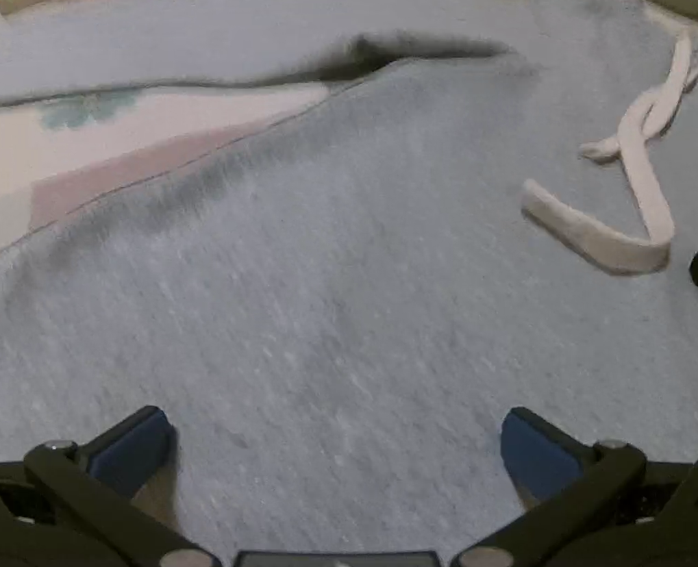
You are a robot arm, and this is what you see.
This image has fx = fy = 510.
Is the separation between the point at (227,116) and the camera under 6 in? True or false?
false

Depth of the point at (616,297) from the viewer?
7.3 in

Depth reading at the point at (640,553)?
2.2 in

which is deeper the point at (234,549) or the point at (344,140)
the point at (344,140)

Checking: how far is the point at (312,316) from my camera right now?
6.8 in

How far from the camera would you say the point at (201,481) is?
5.3 in

